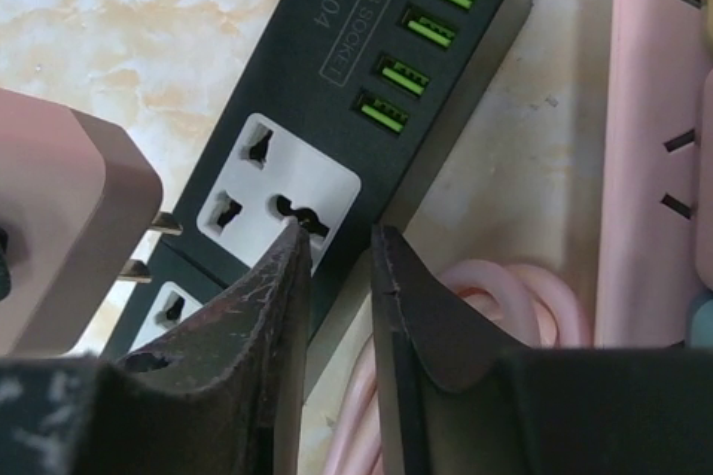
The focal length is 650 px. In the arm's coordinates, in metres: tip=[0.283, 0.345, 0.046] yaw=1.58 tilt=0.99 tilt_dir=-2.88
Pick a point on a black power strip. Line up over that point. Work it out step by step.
Black power strip: at (402, 8)
Where the gripper would land: (344, 234)
Gap right in the image: about 0.014 m
Gap up in the image: about 0.051 m
Image right, in the arm's axes = (cos(yaw), sin(yaw)) = (cos(1.58), sin(1.58)) = (-0.009, 1.000)
Image up, in the arm's axes = (-sin(yaw), cos(yaw)) = (-1.000, -0.009)
Move = gap right * image right + gap up * image up = 0.014 * (-0.009, 1.000) + 0.051 * (-1.000, -0.009) = (-0.051, 0.014) m
Goal = tip + move = (0.283, 0.345) + (-0.051, 0.014) = (0.232, 0.359) m
Distance to move = sqrt((-0.051)^2 + 0.014^2) = 0.053 m
Lined up before moving (within 0.02 m)? 0.053 >= 0.02, so no
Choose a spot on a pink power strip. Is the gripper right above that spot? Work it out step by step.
Pink power strip: at (666, 58)
Where the gripper would land: (344, 234)
Gap right in the image: about 0.068 m
Gap up in the image: about 0.036 m
Image right, in the arm's axes = (cos(yaw), sin(yaw)) = (cos(1.58), sin(1.58)) = (-0.009, 1.000)
Image up, in the arm's axes = (-sin(yaw), cos(yaw)) = (-1.000, -0.009)
Move = gap right * image right + gap up * image up = 0.068 * (-0.009, 1.000) + 0.036 * (-1.000, -0.009) = (-0.037, 0.068) m
Goal = tip + move = (0.283, 0.345) + (-0.037, 0.068) = (0.246, 0.413) m
Distance to move = sqrt((-0.037)^2 + 0.068^2) = 0.077 m
Lined up (within 0.02 m)? 0.077 >= 0.02, so no
